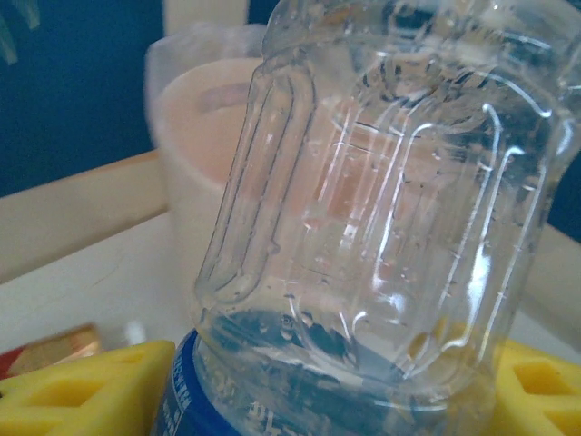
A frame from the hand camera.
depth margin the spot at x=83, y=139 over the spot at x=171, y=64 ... 11.4 cm.
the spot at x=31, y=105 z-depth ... 36.9 cm.
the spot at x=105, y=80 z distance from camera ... 40.8 cm.
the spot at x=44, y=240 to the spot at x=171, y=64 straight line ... 32.5 cm.
